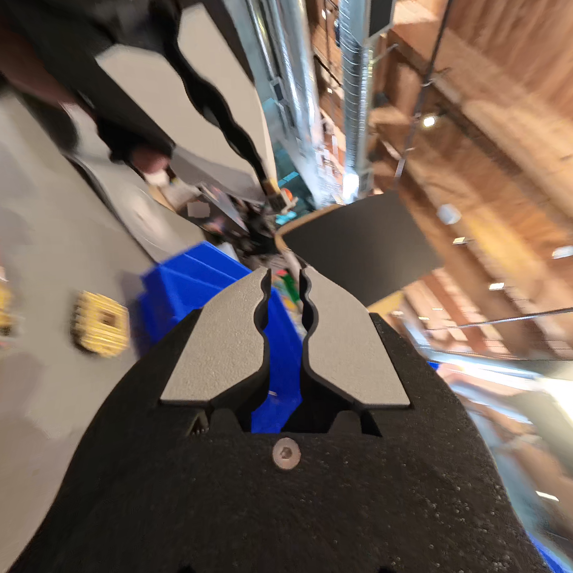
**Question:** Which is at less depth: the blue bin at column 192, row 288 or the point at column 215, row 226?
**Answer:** Closer: the blue bin at column 192, row 288

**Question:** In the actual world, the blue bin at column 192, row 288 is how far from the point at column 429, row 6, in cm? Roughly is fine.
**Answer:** Straight line: 398 cm.

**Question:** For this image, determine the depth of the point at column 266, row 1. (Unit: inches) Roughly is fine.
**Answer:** Around 165 in.

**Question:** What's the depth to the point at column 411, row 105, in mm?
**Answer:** Looks like 3422 mm.

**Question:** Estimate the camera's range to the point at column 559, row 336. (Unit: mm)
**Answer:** It's about 2664 mm away.

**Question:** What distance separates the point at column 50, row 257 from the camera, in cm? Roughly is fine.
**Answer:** Looks like 20 cm.

